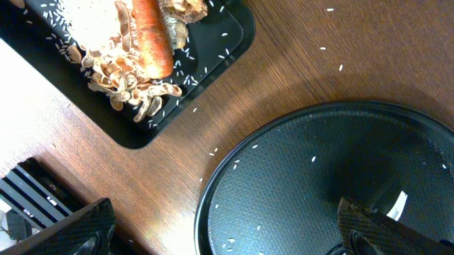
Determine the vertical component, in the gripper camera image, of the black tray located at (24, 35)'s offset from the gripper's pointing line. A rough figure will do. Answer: 5 centimetres up
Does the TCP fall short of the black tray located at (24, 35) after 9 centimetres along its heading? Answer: Yes
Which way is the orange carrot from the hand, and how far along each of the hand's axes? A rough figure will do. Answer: 7 centimetres to the left / 4 centimetres up / 16 centimetres forward
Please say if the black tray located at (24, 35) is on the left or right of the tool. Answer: Left
